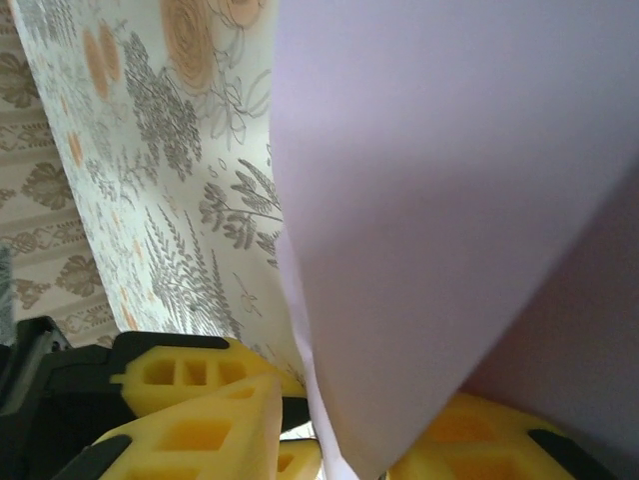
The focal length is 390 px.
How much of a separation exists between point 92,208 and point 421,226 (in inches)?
18.05

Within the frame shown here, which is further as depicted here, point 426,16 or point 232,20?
point 232,20

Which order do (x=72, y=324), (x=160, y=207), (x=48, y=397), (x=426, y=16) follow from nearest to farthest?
(x=426, y=16)
(x=48, y=397)
(x=160, y=207)
(x=72, y=324)

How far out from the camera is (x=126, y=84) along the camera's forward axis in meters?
0.202

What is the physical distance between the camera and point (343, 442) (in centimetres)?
8.9

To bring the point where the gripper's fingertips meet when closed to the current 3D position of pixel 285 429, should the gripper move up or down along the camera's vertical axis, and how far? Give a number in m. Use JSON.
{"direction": "down", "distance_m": 0.034}

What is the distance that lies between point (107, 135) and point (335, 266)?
0.247 m

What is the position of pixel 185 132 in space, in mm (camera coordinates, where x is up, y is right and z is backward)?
(44, -56, -159)

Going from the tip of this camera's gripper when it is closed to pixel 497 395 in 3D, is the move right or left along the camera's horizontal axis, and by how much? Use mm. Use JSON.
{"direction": "right", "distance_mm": 32}

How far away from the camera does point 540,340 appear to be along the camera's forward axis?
0.065m

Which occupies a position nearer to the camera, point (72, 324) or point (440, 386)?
point (440, 386)

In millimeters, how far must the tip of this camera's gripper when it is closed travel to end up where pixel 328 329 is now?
14

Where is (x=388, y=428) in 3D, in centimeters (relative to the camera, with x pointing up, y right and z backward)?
(-3.4, 1.2, -7.0)

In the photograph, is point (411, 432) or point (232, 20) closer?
point (411, 432)

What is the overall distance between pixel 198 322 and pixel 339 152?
0.589 ft

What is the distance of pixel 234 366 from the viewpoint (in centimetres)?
13.8

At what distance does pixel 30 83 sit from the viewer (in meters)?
0.521

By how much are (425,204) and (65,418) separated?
0.126m

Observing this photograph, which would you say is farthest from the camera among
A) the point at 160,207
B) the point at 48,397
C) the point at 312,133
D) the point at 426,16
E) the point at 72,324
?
the point at 72,324

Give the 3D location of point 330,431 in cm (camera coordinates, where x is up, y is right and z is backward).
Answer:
(-5.9, 0.3, -12.0)

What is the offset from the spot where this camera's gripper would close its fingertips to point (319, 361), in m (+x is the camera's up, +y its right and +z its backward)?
(0.004, -0.002, -0.007)

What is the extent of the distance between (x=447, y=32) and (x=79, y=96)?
33.5cm

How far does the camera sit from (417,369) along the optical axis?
0.075 meters

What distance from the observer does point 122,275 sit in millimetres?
410

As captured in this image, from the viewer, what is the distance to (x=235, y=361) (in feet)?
0.453

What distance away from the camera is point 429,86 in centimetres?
6.4

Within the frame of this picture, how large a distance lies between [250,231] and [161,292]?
0.178 m
